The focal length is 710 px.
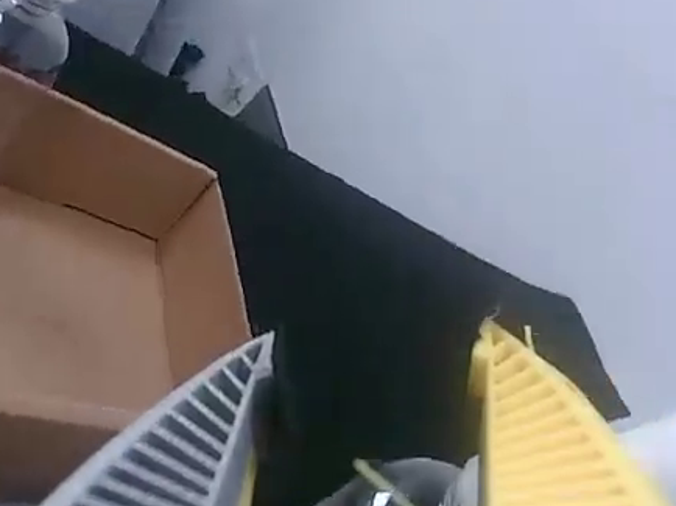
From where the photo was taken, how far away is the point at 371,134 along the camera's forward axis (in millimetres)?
1071

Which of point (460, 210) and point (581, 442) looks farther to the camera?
point (460, 210)

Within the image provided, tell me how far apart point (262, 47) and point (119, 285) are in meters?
1.072

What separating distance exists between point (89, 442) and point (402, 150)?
84.1 centimetres

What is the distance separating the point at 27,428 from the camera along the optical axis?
0.671 feet

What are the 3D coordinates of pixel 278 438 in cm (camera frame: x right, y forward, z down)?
(-0.9, 11.3, 2.9)

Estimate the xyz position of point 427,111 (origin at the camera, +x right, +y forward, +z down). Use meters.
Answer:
(0.127, 0.994, -0.201)

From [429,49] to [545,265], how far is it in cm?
38.8

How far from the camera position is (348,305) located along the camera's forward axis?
474 millimetres

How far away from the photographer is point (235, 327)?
0.297 m

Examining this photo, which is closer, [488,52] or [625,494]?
[625,494]

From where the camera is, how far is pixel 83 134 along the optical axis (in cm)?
31.2

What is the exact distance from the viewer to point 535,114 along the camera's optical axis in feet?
2.815

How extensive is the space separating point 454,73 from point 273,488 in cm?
76.1

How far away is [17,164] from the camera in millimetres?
311

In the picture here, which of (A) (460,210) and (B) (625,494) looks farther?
(A) (460,210)

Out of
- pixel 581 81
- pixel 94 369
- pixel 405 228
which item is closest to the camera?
pixel 94 369

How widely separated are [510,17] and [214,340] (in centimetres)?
74.8

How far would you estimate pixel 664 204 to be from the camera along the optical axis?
71.8cm

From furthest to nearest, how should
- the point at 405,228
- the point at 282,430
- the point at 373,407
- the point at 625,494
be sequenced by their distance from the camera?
the point at 405,228 > the point at 373,407 > the point at 282,430 > the point at 625,494

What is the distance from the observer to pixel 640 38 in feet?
2.501

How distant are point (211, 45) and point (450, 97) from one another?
613mm

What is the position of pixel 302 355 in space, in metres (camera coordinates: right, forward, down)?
(-0.020, 0.404, 0.059)
